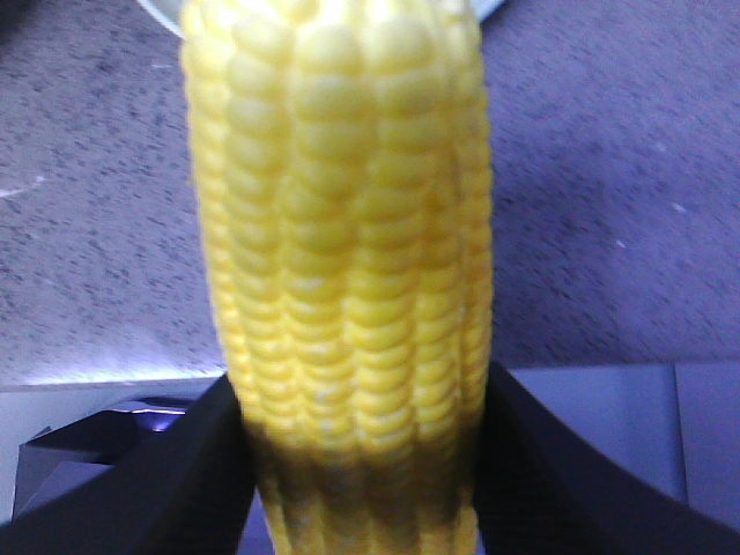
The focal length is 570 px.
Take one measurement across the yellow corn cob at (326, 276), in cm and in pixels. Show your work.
Real size ≈ 4.2 cm
Edges: (209, 278), (490, 275)
Apparent size = √((490 - 209)² + (278 - 275)²) = 281 px
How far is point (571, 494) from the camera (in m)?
0.072
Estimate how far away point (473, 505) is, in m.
0.112
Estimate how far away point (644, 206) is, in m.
0.249
